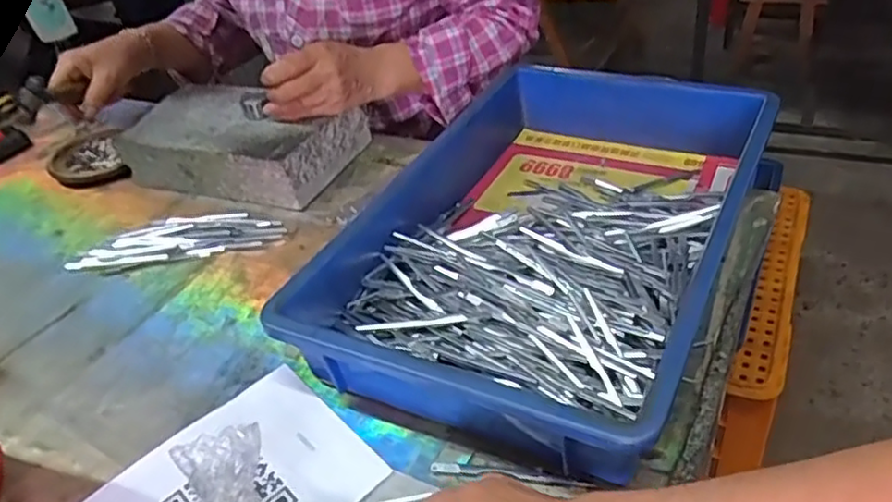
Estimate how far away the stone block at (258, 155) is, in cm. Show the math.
Edge pixels: (129, 128), (351, 162)
Actual size ≈ 25.6 cm
Size in pixels = √((351 − 129)² + (162 − 128)²) = 225 px
Focal length ≈ 660 px
Depth = focal length × actual size / size in pixels = 660 × 25.6 / 225 = 75.1 cm
